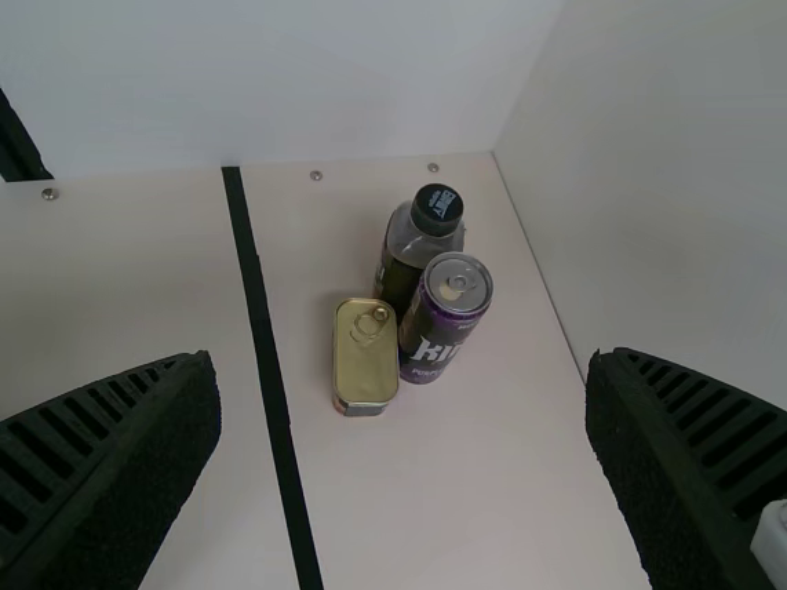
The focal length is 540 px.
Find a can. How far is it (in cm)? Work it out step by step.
Position in the image: (455, 292)
Edges: (411, 304), (469, 333)
Size in the image = sqrt((469 - 411)^2 + (333 - 304)^2) = 65 px
Real size: about 5.1 cm
Depth = focal length * real size / size in the image = 540 * 5.1 / 65 = 42.4 cm
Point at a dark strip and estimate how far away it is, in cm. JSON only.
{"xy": [250, 262], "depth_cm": 54.1}
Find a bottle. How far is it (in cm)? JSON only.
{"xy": [423, 228], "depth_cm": 42.5}
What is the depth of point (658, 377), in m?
0.10
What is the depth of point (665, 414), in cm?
8.9
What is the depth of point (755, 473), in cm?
7.5
